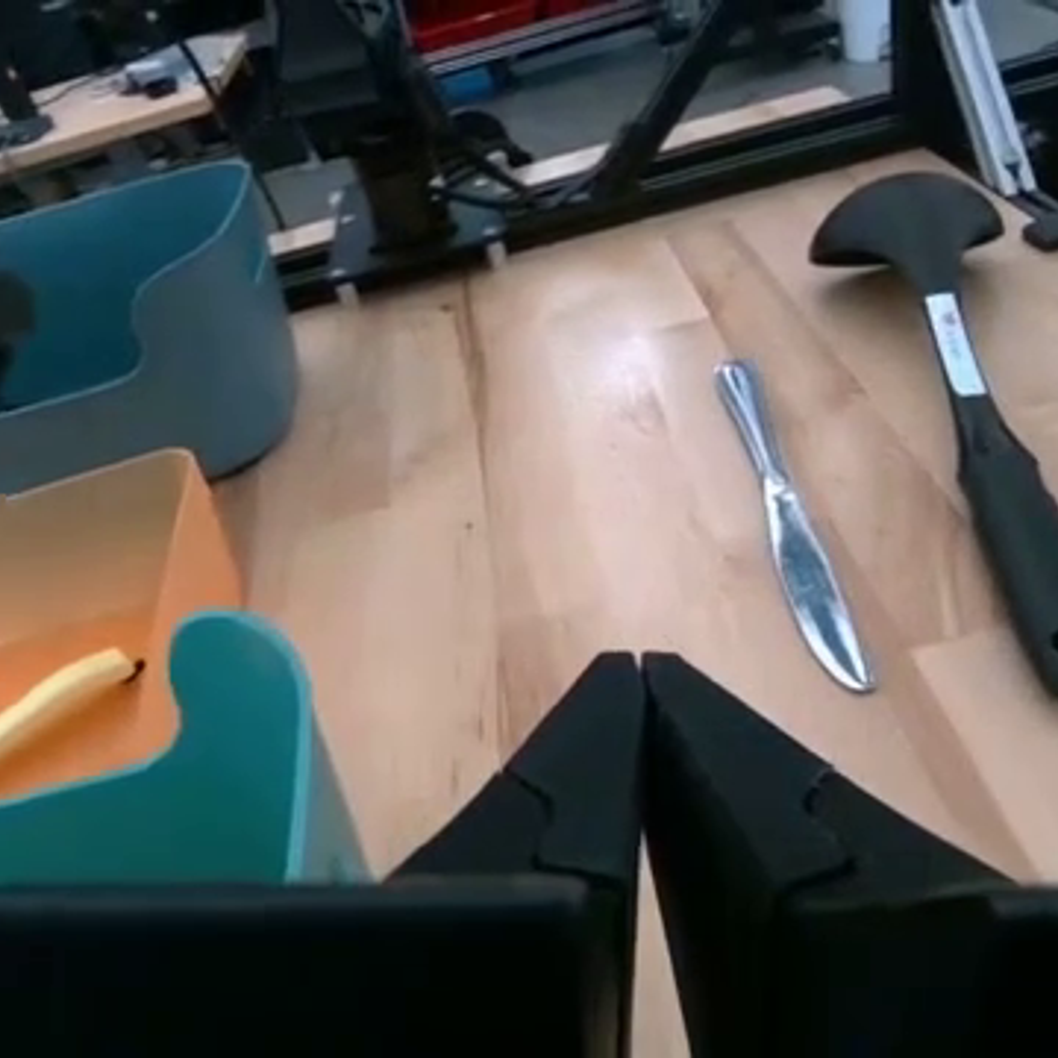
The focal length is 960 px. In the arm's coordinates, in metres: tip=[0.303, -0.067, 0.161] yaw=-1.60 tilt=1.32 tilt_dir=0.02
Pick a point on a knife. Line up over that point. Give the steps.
Knife: at (803, 568)
Spot straight below the gripper: below the picture
Gap right in the picture ~ 0.055 m
Gap up in the picture ~ 0.219 m
Picture right, in the arm's axes = (cos(yaw), sin(yaw)) = (cos(-1.60), sin(-1.60)) = (-0.029, -1.000)
Picture up, in the arm's axes = (-sin(yaw), cos(yaw)) = (1.000, -0.029)
Move = gap right * picture right + gap up * picture up = 0.055 * (-0.029, -1.000) + 0.219 * (1.000, -0.029) = (0.217, -0.061) m
Target = tip + move = (0.303, -0.067) + (0.217, -0.061) = (0.520, -0.128) m
Length of the move = sqrt(0.217**2 + (-0.061)**2) = 0.225 m
Lined up before moving (within 0.02 m)? 0.225 >= 0.02, so no
